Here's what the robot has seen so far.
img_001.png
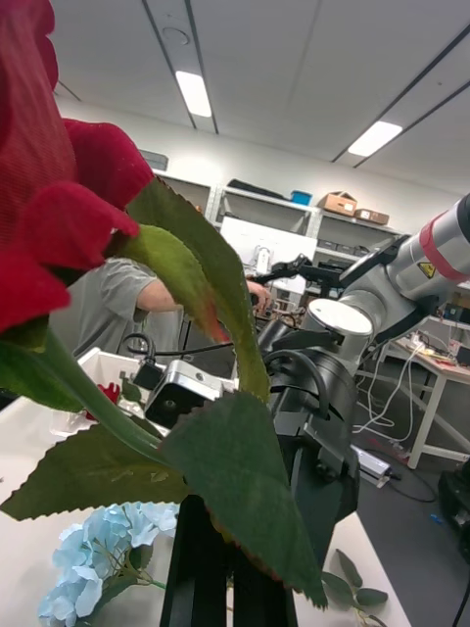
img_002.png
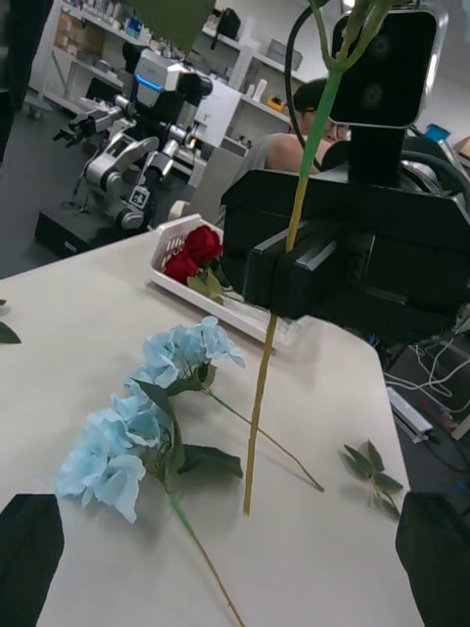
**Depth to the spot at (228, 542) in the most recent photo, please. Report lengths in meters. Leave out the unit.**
0.39

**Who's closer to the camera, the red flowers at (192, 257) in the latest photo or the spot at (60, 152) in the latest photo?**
red flowers at (192, 257) in the latest photo

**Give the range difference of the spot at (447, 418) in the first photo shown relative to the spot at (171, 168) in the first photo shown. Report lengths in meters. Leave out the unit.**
-2.03

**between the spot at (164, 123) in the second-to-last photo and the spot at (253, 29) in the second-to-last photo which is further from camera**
spot at (164, 123) in the second-to-last photo

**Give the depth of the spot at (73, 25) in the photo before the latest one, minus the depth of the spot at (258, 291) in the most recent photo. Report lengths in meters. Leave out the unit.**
3.37

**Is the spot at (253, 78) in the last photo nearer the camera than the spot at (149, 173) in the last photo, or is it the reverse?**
spot at (149, 173) in the last photo

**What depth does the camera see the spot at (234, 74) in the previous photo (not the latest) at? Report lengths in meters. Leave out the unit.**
3.79

